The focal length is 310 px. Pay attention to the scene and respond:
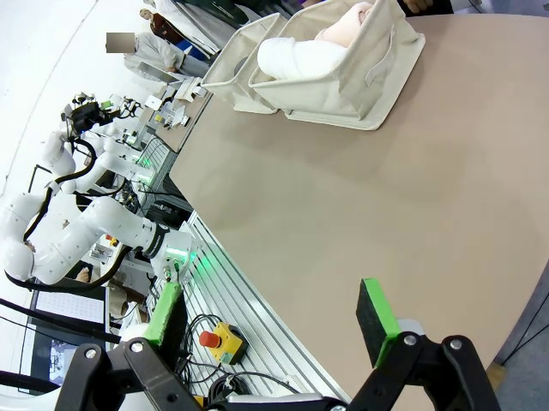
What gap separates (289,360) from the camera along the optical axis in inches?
23.11

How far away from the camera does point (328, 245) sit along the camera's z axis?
444mm

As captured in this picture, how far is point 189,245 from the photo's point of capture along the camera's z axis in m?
1.089

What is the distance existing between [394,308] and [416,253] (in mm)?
70

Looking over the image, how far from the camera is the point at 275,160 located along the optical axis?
0.635 m

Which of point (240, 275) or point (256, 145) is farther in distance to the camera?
point (240, 275)

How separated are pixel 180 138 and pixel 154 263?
1.261 meters

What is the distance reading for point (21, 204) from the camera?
2.300 feet

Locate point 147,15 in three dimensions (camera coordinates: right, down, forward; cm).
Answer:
(-185.2, -283.7, 356.8)

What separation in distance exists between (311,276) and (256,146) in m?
0.388

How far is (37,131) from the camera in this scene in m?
3.212

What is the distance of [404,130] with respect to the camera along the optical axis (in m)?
0.413

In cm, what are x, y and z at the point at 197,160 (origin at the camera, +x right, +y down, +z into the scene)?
(-25.6, -17.0, 99.1)

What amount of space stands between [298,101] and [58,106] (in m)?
4.273

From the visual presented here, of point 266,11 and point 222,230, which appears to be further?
point 266,11

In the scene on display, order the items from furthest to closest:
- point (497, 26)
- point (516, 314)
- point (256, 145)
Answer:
point (256, 145) > point (497, 26) > point (516, 314)

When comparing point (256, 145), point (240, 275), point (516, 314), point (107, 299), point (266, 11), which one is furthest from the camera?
point (266, 11)

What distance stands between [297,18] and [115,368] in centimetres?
69.3

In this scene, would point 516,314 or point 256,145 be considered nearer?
point 516,314

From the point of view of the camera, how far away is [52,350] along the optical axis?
2.471 ft

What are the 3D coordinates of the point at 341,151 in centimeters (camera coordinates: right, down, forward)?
(11.0, -10.1, 49.8)

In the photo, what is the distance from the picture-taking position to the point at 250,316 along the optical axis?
740mm

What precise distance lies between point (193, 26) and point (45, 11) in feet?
10.121
